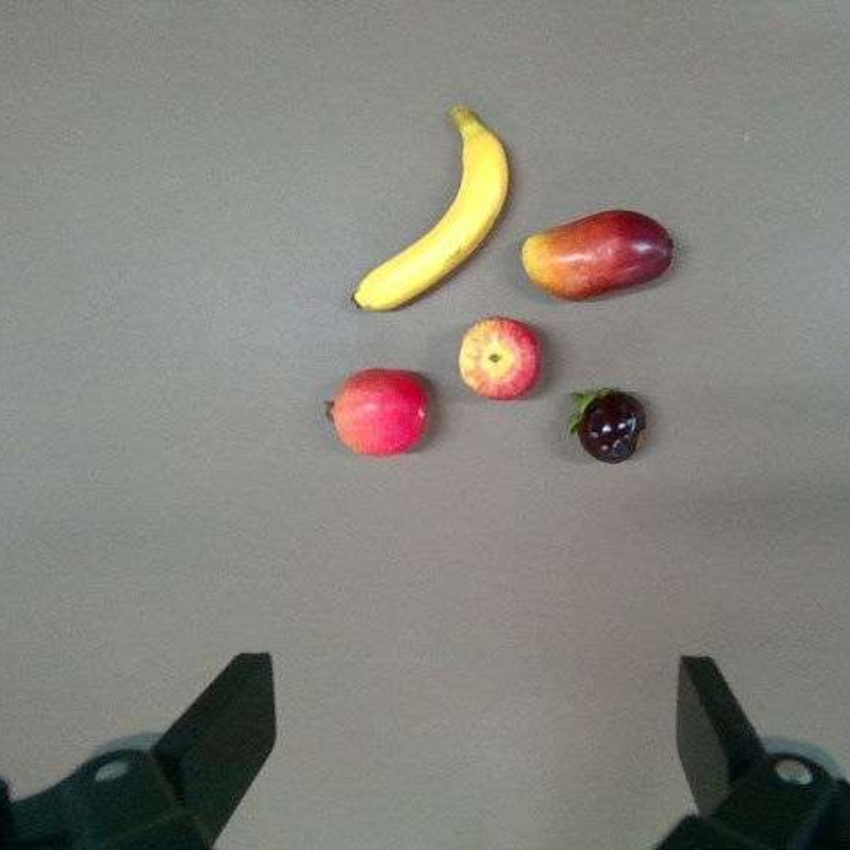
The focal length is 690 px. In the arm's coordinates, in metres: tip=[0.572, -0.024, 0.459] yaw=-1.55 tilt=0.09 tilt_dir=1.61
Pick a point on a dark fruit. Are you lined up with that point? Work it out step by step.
Dark fruit: at (613, 425)
Going straight down, the gripper lands at: (552, 454)
Gap right in the picture ≈ 0.053 m
Gap up in the picture ≈ 0.030 m
Picture right, in the arm's axes = (cos(yaw), sin(yaw)) = (cos(-1.55), sin(-1.55)) = (0.021, -1.000)
Picture up, in the arm's axes = (-sin(yaw), cos(yaw)) = (1.000, 0.021)
Move = gap right · picture right + gap up · picture up = 0.053 · (0.021, -1.000) + 0.030 · (1.000, 0.021) = (0.031, -0.052) m
Goal = tip + move = (0.572, -0.024) + (0.031, -0.052) = (0.603, -0.076) m
Length of the move = √(0.031² + (-0.052)²) = 0.061 m
Lined up (within 0.02 m)? 0.061 ≥ 0.02, so no
